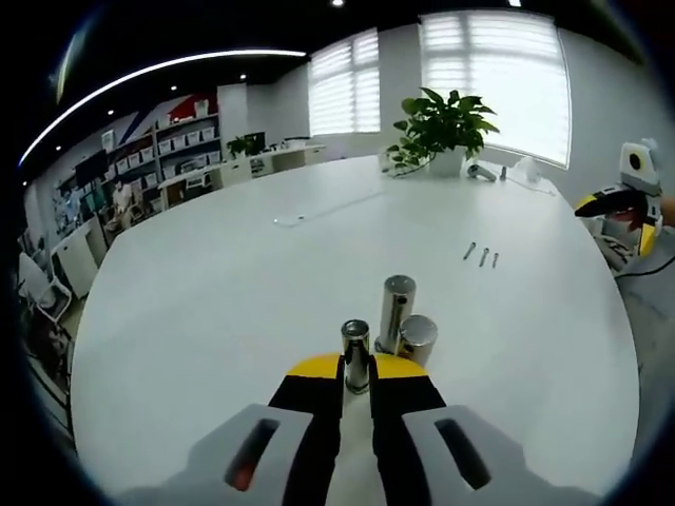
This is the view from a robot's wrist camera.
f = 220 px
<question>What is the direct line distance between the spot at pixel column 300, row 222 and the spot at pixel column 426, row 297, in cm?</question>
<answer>about 26.2 cm</answer>
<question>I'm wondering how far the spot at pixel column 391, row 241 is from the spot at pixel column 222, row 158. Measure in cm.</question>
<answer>about 502.7 cm</answer>
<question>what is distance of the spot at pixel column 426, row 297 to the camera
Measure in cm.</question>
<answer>about 21.1 cm</answer>
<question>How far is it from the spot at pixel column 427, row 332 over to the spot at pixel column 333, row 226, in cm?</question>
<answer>about 29.1 cm</answer>
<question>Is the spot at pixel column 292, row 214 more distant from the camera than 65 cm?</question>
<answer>no</answer>
